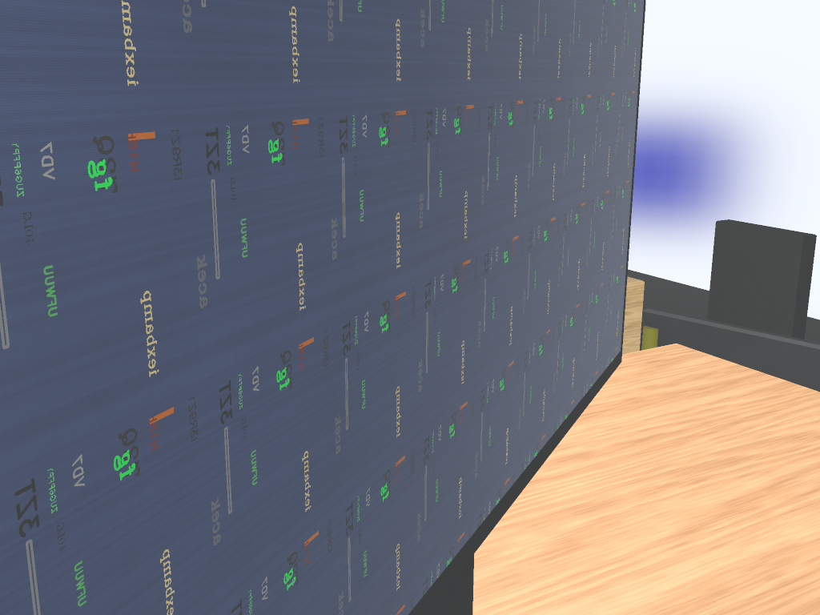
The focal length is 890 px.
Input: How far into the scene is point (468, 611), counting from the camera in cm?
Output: 41.5 cm
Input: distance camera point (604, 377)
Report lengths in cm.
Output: 59.2 cm
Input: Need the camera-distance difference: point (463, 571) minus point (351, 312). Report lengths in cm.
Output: 14.7 cm
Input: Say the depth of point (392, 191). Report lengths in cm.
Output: 27.2 cm
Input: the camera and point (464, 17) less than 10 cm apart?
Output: No
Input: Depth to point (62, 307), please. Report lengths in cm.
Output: 15.7 cm
